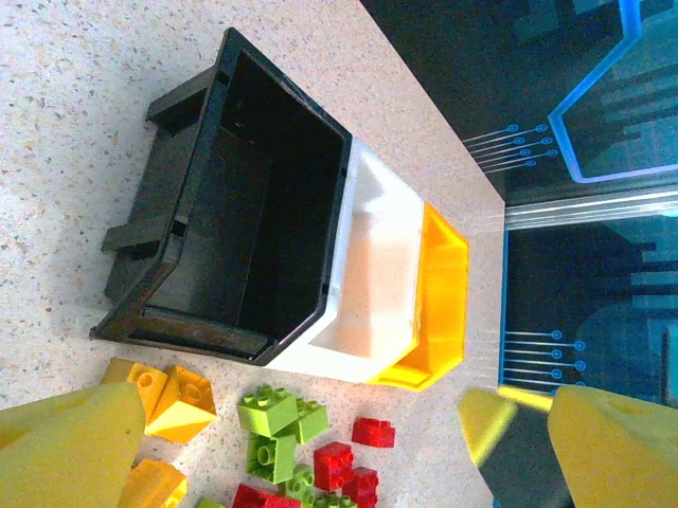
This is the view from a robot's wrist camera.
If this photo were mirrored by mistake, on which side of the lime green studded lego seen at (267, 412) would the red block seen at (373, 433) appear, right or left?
left
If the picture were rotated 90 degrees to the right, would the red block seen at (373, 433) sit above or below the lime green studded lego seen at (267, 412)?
below
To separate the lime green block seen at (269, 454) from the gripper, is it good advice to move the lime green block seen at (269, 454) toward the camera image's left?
yes
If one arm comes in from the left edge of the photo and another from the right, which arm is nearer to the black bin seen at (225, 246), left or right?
left
